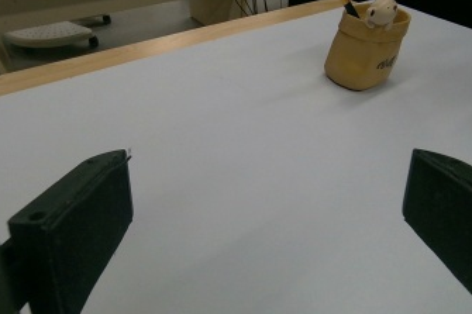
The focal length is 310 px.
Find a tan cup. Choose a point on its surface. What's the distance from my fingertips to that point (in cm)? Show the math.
Where the fingertips would meet: pixel (261, 165), depth ≈ 11.4 cm
Tan cup: pixel (365, 47), depth ≈ 32.4 cm
Ahead = object depth - fingertip depth = 32.4 - 11.4 = 21.0 cm
Right of the fingertips ≈ 12.9 cm
Down from the fingertips ≈ -11.2 cm
Distance = √(ahead² + right² + down²) = √(21.0² + 12.9² + (-11.2)²) = 27.1 cm
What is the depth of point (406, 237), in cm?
21.7
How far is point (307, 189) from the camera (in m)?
0.247
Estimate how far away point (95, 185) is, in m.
0.067
